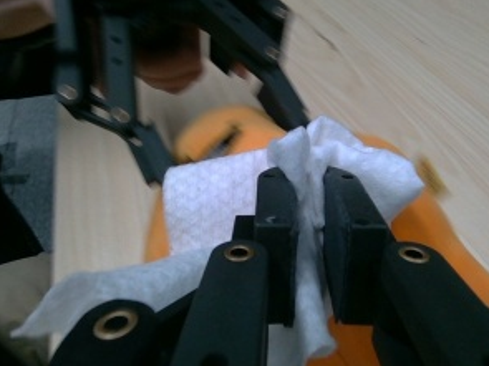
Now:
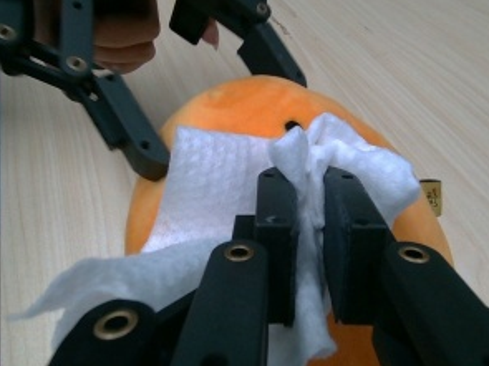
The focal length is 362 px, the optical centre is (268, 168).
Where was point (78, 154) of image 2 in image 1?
[128, 177]
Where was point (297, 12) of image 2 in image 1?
[346, 27]
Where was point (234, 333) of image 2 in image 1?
on the gripper
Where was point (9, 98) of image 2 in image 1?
[65, 122]
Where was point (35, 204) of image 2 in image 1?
[86, 228]
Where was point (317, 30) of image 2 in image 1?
[367, 45]
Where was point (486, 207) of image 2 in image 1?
out of view
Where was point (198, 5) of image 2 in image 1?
moved
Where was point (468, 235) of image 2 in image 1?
out of view
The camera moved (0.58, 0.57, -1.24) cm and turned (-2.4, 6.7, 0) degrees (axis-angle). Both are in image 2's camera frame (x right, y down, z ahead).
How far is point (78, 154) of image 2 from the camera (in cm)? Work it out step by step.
Same point in image 1: (128, 177)
Lens distortion: small
Corrected for the turn = (128, 177) rotated by (2.4, -6.7, 0) degrees = (77, 162)
Disparity in y = 162 - 154 = 8 px, too small to triangulate
Estimated depth: about 25.7 cm
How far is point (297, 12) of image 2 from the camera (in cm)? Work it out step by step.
Same point in image 1: (346, 27)
Lens distortion: small
Corrected for the turn = (346, 27) rotated by (2.4, -6.7, 0) degrees = (304, 12)
Disparity in x = 304 - 297 = 7 px, too small to triangulate
Estimated depth: about 39.2 cm
